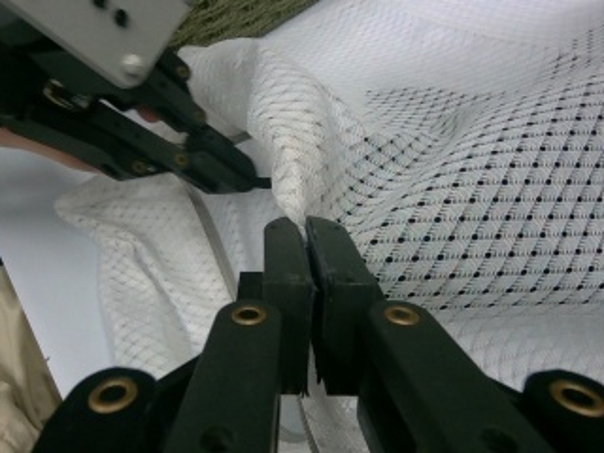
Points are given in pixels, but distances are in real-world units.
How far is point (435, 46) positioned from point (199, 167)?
0.652ft

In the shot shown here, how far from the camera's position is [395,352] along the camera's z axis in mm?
64

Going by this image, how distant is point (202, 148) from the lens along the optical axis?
0.20m

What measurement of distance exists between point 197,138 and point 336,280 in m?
0.14

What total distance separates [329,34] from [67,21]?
235mm

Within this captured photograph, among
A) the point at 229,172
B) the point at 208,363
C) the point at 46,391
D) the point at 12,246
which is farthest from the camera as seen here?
the point at 46,391

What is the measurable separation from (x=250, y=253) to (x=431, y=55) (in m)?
0.19

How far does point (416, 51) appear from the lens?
29.4 cm

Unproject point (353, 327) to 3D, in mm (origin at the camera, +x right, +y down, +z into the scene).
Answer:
(10, 19, 79)

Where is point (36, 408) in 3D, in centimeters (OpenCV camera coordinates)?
(-19.2, 13.2, 28.0)

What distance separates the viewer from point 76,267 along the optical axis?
9.40 inches

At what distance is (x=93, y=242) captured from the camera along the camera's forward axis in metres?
0.24

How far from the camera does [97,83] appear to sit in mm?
136

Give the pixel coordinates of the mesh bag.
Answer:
(472,170)

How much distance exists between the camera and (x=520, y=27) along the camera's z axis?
0.29 meters

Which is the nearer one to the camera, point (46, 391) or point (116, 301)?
point (116, 301)

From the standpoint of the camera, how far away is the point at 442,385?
57 millimetres

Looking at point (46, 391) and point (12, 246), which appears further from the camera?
point (46, 391)
